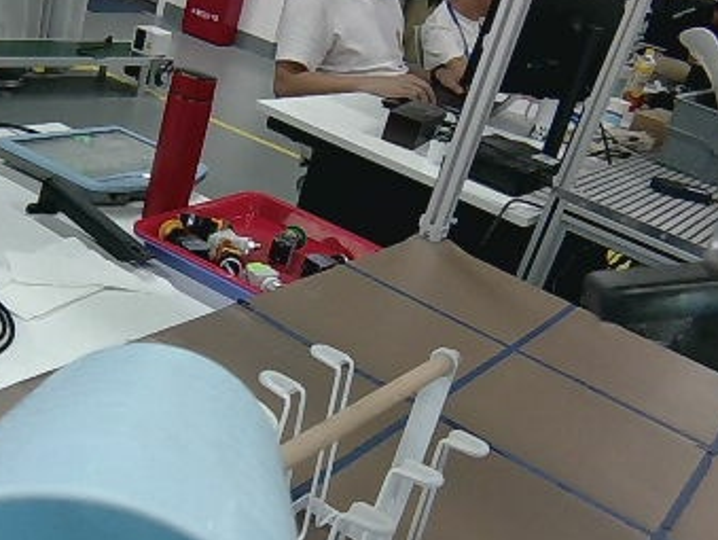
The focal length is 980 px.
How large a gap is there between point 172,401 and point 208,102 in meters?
1.217

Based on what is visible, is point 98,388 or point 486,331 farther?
point 486,331

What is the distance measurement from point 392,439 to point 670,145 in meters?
1.742

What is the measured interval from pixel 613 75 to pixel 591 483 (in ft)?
3.710

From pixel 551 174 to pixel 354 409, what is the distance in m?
1.642

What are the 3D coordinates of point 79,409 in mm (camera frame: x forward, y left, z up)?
(166, 48, -24)

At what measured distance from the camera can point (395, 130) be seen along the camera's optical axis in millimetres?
2242

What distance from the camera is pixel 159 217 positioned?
134.5cm

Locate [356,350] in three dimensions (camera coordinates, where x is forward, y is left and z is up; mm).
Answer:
(1052, 3, -86)

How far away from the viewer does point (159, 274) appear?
1.247 m

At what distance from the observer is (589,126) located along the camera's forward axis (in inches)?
75.87

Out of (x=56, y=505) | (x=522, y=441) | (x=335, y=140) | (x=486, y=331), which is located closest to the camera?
(x=56, y=505)

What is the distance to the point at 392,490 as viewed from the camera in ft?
1.919

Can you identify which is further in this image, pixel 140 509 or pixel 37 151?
pixel 37 151

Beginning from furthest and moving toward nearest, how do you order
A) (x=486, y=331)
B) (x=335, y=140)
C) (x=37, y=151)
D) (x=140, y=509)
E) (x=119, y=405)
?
(x=335, y=140)
(x=37, y=151)
(x=486, y=331)
(x=119, y=405)
(x=140, y=509)

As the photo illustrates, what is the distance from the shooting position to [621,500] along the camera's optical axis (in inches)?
36.79

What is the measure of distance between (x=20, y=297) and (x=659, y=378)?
76.7 cm

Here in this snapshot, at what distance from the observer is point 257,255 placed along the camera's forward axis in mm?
1382

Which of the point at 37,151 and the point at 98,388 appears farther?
the point at 37,151

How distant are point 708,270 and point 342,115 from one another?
2.181 m

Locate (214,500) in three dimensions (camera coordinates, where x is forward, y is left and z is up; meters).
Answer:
(0.144, 0.021, -0.034)

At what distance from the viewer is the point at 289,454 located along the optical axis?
50.9 cm

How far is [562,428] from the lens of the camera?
3.377ft
